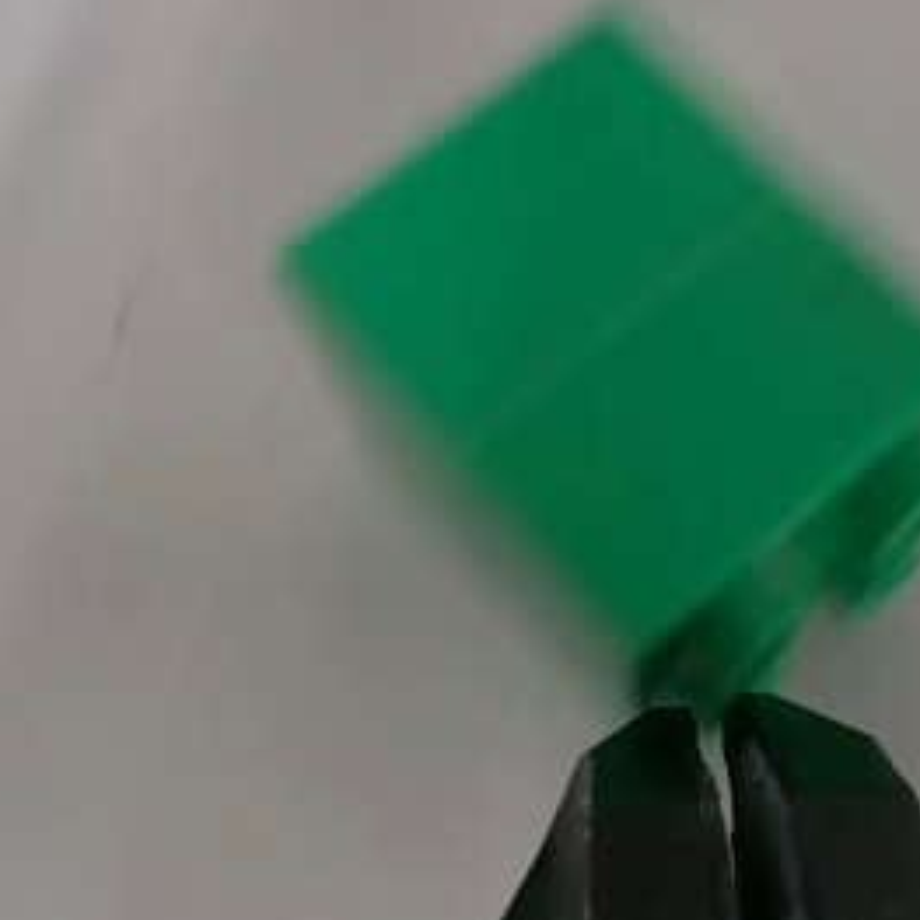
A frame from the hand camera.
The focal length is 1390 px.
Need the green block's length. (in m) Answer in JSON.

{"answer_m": 0.048}

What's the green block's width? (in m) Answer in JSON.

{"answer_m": 0.031}

